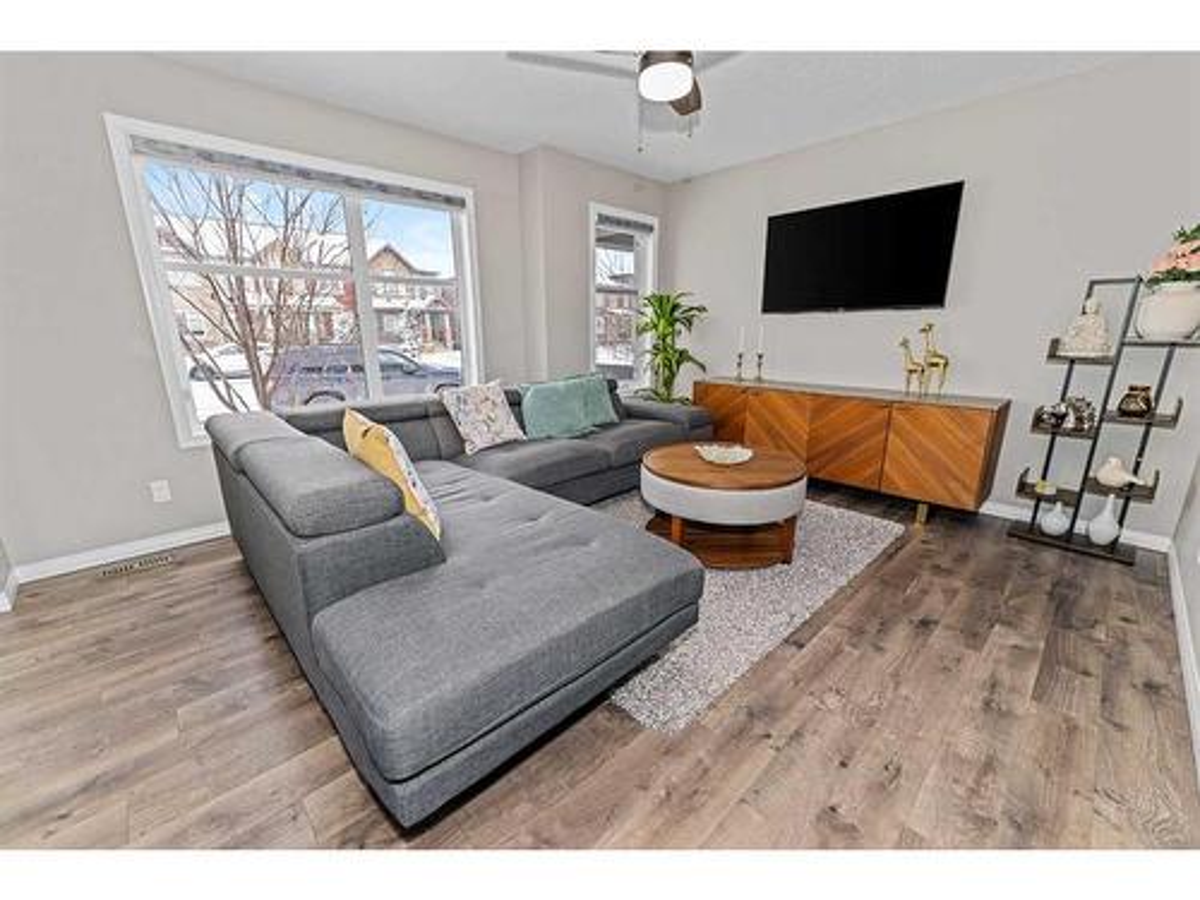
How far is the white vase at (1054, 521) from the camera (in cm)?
264.1
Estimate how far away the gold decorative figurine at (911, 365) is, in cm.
321.5
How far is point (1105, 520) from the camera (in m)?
2.496
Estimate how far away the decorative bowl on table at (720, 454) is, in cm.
258.6
